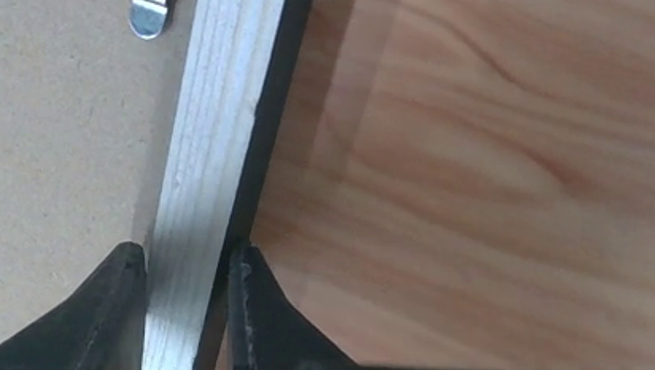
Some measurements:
Along the camera's viewing axis, the surface at 196,148 is 0.132 meters out.
The range from the camera to the surface at 232,131 is 0.130 meters.
Of the surface at 595,70 and the surface at 27,124, the camera is farther from the surface at 27,124.
The surface at 85,124 is at a depth of 0.147 meters.
The camera sees the surface at 393,200 at a depth of 0.142 meters.
